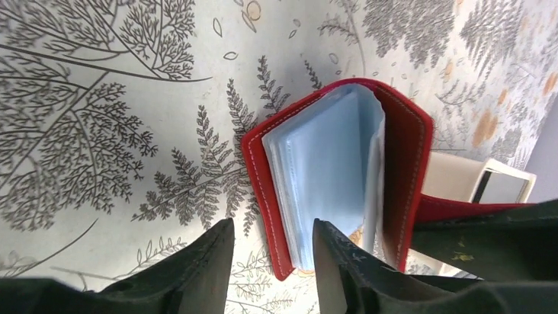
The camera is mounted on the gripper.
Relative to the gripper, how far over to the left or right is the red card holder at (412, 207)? 6.2 cm to the right.
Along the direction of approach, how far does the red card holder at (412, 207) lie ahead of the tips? Roughly 0.7 cm.
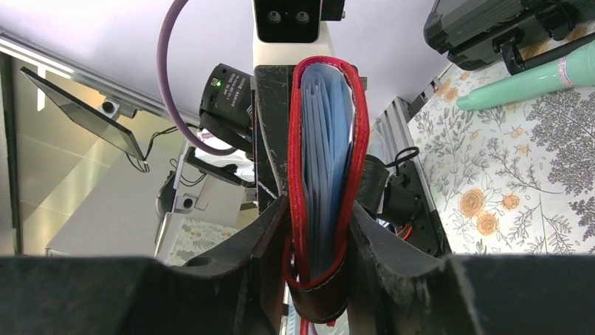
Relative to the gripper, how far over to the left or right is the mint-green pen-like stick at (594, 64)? 27.6 cm to the right.
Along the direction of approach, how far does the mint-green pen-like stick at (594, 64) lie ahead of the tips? Roughly 19.1 cm.
